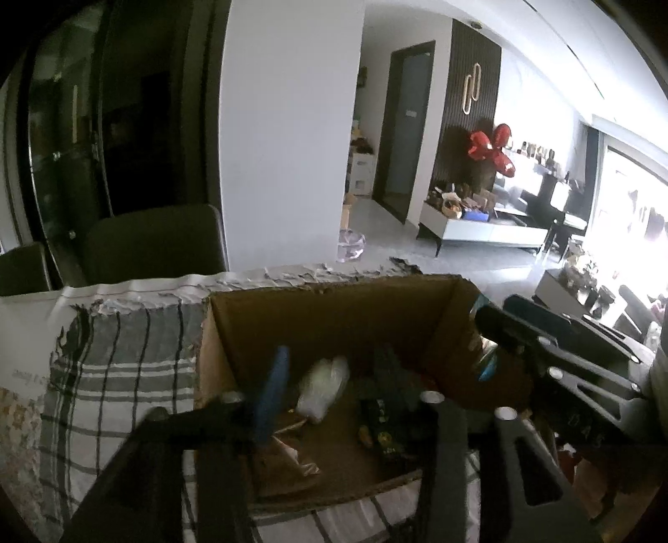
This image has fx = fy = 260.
In this picture, how far from the camera is the open cardboard box at (334,309), in centimetres? Answer: 20.9 cm.
Between point (478,139) and the open cardboard box at (334,309), what's the distance, in centimetres? Answer: 246.7 cm.
How far into the scene is the checked cloth at (121,355), counting from the camera, in centimetres? Answer: 26.9 cm.
Taking depth into account, what's the distance between point (171,209) and the checked cloth at (121,355), in centimetres? Answer: 31.7 cm.
Work out how far point (216,185) is from the camera's viewpoint. I need it in centimetres. Answer: 101.6 cm.
ok so point (540,300) and point (171,209), which one is further away from the camera in this shot Answer: Point (540,300).
